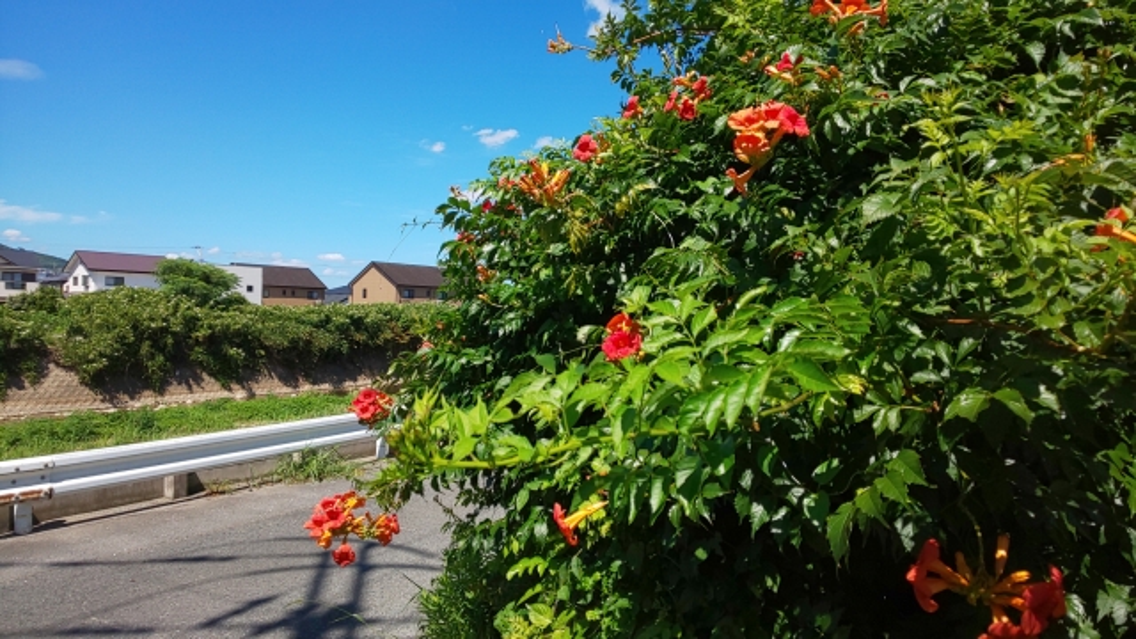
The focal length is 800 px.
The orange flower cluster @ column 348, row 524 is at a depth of 4.8 ft.
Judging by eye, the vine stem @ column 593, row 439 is 4.4 ft from the camera.
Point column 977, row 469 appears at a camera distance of 4.4 ft.
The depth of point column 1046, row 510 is 4.4 ft.
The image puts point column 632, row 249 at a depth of 4.8 ft.
